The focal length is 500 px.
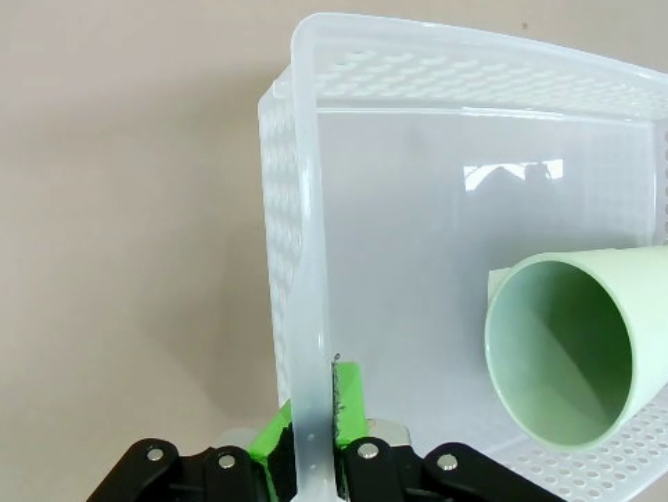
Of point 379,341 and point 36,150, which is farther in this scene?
point 379,341

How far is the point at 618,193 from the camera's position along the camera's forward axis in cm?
27.6

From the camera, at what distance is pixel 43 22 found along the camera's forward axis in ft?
0.62

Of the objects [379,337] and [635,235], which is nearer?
[379,337]

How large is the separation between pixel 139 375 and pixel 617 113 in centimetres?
29.8

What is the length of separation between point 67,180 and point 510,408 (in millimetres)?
241

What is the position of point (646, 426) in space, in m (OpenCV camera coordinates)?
(0.205, 0.112, 0.270)

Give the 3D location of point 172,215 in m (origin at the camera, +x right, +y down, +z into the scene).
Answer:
(-0.074, -0.016, 0.223)

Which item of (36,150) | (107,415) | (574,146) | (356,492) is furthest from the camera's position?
(574,146)

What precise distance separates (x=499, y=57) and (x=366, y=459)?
125mm

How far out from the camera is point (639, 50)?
0.27 meters

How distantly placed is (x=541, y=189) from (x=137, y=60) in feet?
0.71

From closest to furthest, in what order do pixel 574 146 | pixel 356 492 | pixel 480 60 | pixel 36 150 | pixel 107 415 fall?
1. pixel 356 492
2. pixel 480 60
3. pixel 36 150
4. pixel 107 415
5. pixel 574 146

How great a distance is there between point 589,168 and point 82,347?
0.962 feet

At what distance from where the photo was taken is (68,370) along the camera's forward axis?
0.731 feet

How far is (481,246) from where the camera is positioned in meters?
0.26

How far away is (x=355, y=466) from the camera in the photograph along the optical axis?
0.335ft

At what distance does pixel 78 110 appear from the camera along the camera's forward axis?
0.20 meters

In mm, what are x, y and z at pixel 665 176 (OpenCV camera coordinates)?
(216, -49, 275)

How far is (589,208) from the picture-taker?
271mm

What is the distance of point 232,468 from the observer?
0.339ft

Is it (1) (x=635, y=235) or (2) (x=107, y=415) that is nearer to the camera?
(2) (x=107, y=415)

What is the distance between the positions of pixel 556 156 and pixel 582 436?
149mm
